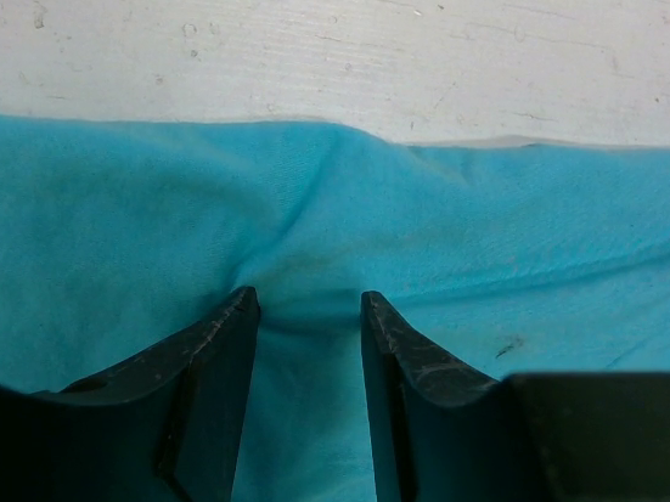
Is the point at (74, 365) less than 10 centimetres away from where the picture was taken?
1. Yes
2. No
2.
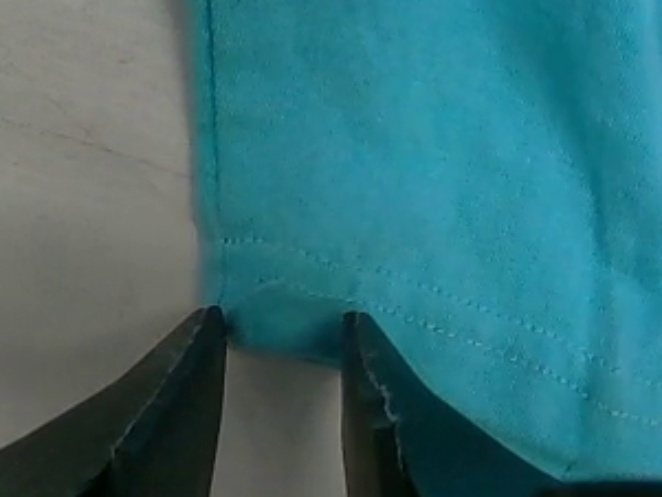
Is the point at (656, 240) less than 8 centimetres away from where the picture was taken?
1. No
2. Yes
1.
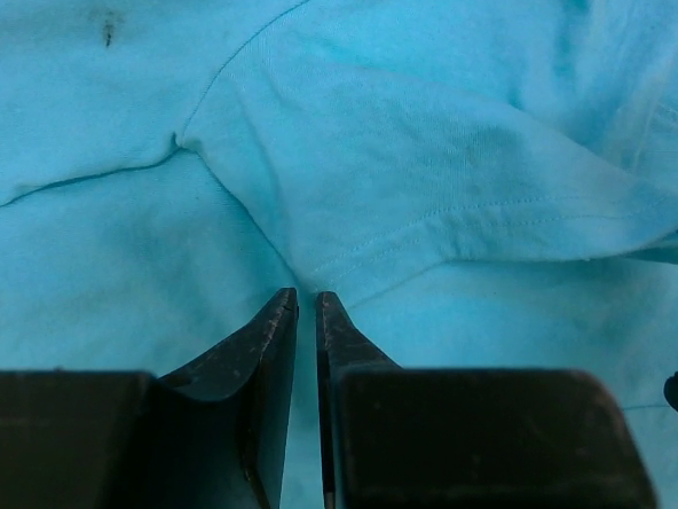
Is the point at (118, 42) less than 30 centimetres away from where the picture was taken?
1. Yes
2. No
1.
